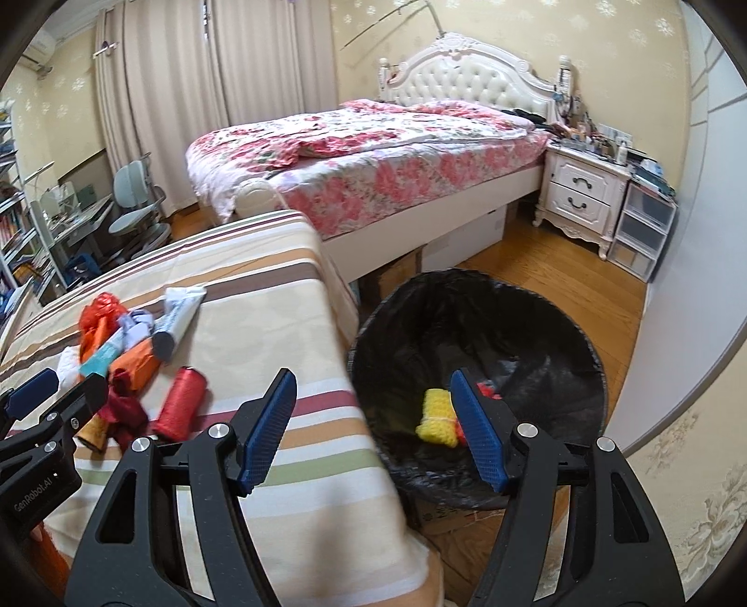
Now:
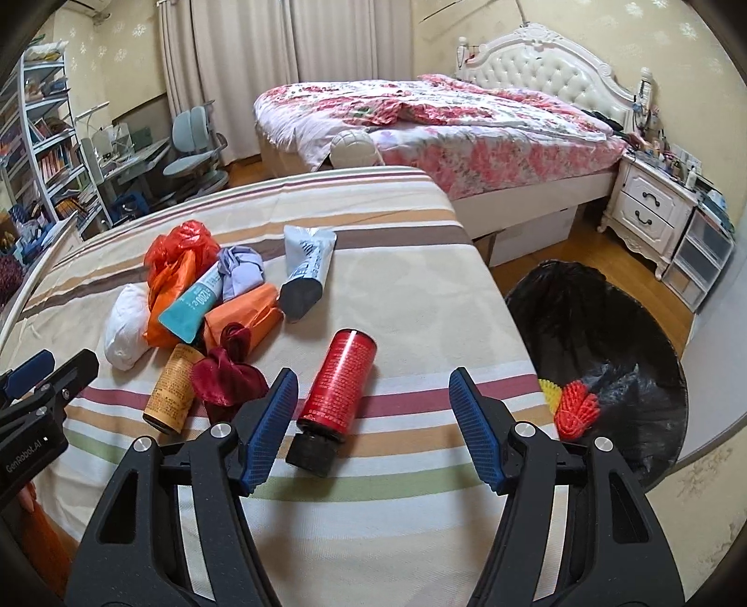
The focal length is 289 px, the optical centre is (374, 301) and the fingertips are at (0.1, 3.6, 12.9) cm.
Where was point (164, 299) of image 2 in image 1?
[86, 356]
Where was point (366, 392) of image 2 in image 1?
[201, 413]
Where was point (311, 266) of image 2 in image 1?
[167, 322]
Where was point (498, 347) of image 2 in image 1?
[309, 368]
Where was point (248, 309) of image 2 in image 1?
[134, 358]
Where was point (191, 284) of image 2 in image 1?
[102, 343]
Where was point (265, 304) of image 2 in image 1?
[145, 353]
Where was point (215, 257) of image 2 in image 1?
[119, 321]
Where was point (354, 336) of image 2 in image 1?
[188, 373]
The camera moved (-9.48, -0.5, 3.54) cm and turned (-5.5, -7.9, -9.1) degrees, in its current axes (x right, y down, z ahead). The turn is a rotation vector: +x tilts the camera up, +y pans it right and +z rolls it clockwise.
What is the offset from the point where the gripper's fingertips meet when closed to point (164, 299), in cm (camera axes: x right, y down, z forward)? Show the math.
Same point in image 1: (86, 356)
Lens distortion: too large to triangulate
Estimated depth ≈ 15.0 cm
Right of the camera ≈ -13.6 cm
Down from the camera ≈ -0.2 cm
Offset = (right, down, depth) − fingertips = (-13.6, -0.2, 15.0) − (0.1, 3.6, 12.9) = (-13.7, -3.8, 2.1) cm
Between the fingers? no
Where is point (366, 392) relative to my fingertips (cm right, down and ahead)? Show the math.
Same point in image 1: (201, 413)
Lens distortion: too large to triangulate
Estimated depth ≈ 14.0 cm
Right of the camera ≈ -0.4 cm
Down from the camera ≈ 4.6 cm
Offset = (right, down, depth) − fingertips = (-0.4, 4.6, 14.0) − (0.1, 3.6, 12.9) = (-0.5, 1.0, 1.1) cm
Between the fingers? maybe
